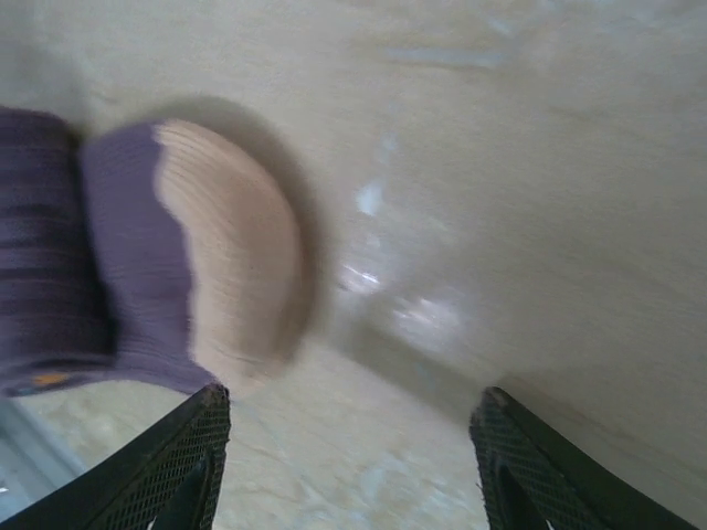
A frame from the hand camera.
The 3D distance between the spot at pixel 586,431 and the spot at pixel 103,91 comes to 16.9 centimeters.
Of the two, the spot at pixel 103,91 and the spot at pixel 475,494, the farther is the spot at pixel 103,91.
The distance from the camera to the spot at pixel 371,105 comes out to 9.5 centimeters.
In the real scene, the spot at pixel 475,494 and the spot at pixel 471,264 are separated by 5.6 centimeters, point to point.
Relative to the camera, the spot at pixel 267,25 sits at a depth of 10.5 centimeters.
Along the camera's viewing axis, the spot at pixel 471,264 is 9.1 centimeters out.
